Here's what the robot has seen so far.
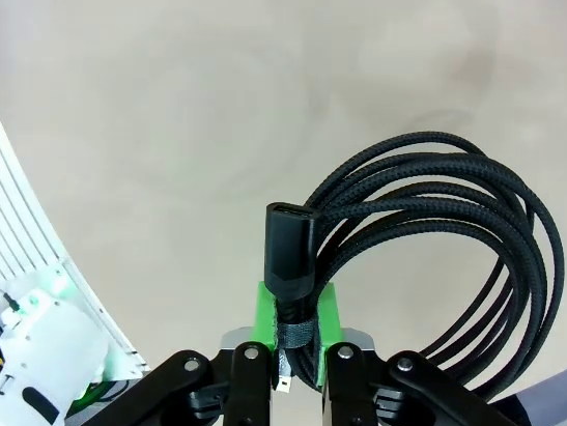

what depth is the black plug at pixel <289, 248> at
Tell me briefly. Depth: 12.4 cm.
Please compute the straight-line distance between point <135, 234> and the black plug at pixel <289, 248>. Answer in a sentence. It comes to 19.7 cm.
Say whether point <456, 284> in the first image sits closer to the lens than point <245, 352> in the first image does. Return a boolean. False
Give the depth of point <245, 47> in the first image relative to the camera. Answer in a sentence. The camera is 21.8 cm from point <245, 47> in the first image.
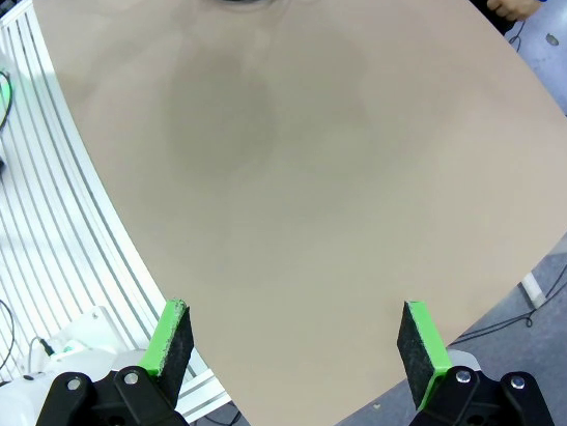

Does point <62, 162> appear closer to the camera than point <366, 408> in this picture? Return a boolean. True
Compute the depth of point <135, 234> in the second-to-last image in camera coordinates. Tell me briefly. Somewhere near 28.1 cm.
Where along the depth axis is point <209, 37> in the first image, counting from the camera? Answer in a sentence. The depth is 21.5 cm.
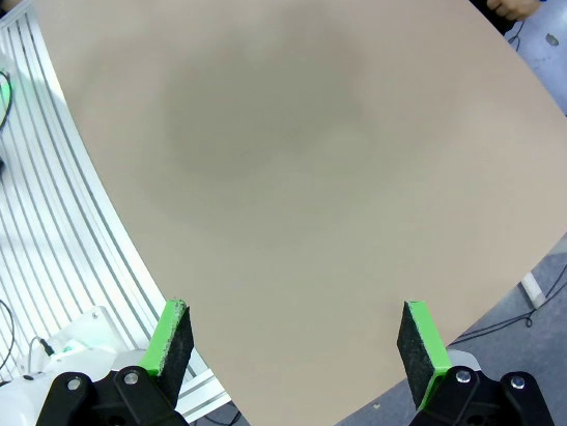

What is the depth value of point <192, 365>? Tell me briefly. 54.2 cm.
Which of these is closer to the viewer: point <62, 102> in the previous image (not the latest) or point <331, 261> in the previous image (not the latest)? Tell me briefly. Should be point <331, 261> in the previous image (not the latest).
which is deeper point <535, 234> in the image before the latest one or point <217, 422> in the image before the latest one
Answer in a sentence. The farther one is point <217, 422> in the image before the latest one.
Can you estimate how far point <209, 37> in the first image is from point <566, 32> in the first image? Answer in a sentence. My estimate is 25.6 cm.
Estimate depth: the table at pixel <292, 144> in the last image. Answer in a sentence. The depth is 44.2 cm.
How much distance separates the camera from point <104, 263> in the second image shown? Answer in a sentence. Point <104, 263> in the second image shown sits about 57.4 cm away.
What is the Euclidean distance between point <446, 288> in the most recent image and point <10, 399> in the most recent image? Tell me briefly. Roughly 53.8 cm in a straight line.
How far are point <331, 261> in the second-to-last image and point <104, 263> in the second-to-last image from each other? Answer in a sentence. My estimate is 38.7 cm.
